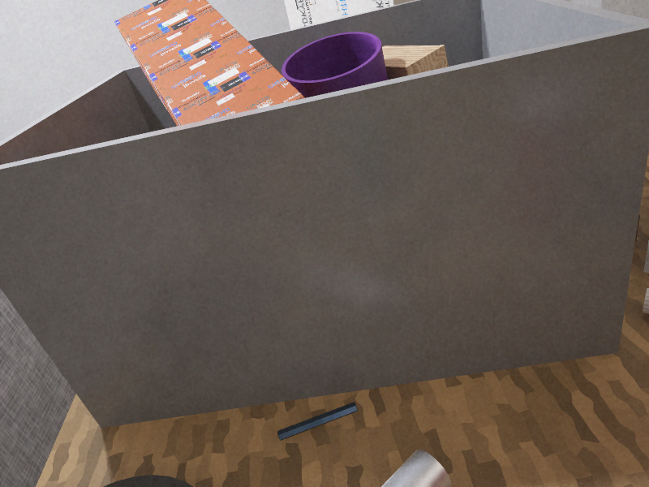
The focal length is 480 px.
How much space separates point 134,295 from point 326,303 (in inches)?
4.99

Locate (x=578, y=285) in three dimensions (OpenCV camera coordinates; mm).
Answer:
(165, 27, 308)

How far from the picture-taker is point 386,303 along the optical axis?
0.32 meters

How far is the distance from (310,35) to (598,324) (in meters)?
0.38

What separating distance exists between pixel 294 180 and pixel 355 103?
5.5cm

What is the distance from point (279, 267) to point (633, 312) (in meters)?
0.28

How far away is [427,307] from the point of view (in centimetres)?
31.8

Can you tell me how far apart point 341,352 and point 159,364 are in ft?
0.44

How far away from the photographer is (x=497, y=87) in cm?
24.2

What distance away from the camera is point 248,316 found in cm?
32.3

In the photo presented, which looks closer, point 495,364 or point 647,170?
point 495,364

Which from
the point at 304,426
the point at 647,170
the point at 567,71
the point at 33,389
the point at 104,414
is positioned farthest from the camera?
the point at 33,389

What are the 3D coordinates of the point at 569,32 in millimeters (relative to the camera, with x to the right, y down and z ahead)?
(157, -136, 306)

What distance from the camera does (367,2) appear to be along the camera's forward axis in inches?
20.80

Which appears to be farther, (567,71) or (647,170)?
(647,170)

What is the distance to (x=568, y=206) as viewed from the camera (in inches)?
10.94

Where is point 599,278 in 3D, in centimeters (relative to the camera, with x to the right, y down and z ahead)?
(17.7, 2.3, 30.5)

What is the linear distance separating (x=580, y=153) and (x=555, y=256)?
0.07 meters

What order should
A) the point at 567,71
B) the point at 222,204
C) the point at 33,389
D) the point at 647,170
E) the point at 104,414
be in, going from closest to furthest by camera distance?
the point at 567,71, the point at 222,204, the point at 104,414, the point at 647,170, the point at 33,389

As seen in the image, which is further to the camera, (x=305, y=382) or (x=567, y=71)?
(x=305, y=382)

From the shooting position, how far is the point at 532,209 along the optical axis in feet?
0.92

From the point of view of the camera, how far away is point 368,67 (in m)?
0.33

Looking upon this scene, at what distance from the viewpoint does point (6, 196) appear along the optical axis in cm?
27.5
